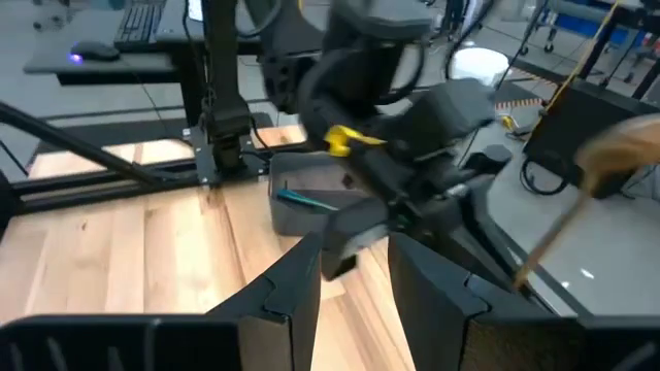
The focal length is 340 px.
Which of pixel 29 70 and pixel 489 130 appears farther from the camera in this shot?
pixel 489 130

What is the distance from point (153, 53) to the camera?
3.155 ft

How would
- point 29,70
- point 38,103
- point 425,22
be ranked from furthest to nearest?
1. point 38,103
2. point 29,70
3. point 425,22

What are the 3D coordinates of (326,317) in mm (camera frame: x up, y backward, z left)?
(-180, -462, 2)

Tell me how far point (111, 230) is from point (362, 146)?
1.610ft

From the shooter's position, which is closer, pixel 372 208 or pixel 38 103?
pixel 372 208

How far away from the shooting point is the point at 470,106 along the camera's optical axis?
0.642 ft

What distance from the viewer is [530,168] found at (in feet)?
7.564

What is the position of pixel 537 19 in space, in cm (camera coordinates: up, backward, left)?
(197.9, -390.9, -247.3)

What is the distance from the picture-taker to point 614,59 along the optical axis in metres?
2.940

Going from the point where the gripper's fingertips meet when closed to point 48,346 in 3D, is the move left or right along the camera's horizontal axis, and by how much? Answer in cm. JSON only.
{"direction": "left", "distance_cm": 4.0}

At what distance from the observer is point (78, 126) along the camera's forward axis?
2228mm

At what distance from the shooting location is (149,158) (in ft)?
2.272

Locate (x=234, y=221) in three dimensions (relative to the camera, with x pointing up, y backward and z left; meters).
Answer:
(-0.059, -0.583, 0.161)

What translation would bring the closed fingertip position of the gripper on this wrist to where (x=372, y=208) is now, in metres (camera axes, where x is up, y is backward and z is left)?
(0.006, -0.082, -0.015)

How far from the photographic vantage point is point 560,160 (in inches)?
87.82

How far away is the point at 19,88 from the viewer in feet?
8.094

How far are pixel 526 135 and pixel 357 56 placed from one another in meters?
2.950

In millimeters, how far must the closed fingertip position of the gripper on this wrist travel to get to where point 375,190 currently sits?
131

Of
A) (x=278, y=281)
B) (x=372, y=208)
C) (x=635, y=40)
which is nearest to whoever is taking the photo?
(x=278, y=281)

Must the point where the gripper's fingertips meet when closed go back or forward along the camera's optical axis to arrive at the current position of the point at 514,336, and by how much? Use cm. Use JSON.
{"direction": "back", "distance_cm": 6.0}

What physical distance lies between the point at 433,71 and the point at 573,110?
1.757 meters

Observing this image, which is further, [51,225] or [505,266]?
[51,225]

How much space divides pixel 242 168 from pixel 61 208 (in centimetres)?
31.1

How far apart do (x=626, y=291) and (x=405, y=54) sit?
2051 millimetres

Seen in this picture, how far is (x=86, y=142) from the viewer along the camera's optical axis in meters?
0.527

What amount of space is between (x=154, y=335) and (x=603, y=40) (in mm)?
3520
